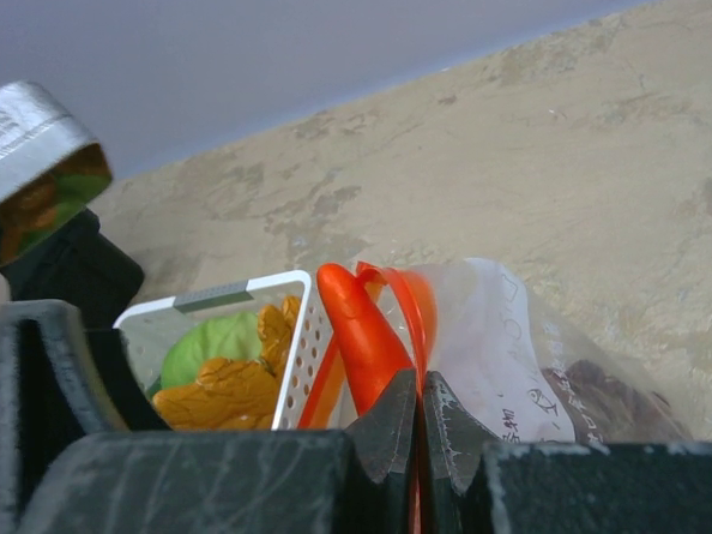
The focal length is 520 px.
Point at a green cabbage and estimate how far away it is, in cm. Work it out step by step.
Location: (222, 336)
Opposite edges: (162, 365), (256, 330)
Span in the image = sqrt((256 - 162)**2 + (365 - 330)**2) = 100 px
Real span ~ 7.3 cm
Depth = focal length * real span / span in the image = 520 * 7.3 / 100 = 38.0 cm
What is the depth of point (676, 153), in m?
0.44
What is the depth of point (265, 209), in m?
0.63
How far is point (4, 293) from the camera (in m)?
0.14
